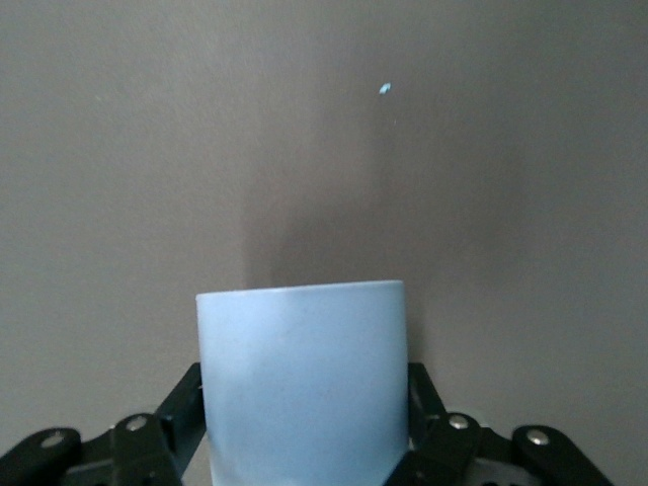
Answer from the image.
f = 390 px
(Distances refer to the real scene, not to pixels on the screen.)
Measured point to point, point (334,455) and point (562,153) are 20.7 cm apart.
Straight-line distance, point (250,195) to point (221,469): 13.8 cm.
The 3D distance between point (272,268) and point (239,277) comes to 1.9 cm.
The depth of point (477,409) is 21.5 cm.
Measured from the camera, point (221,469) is 12.4 cm away.
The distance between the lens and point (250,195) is 21.9 cm.
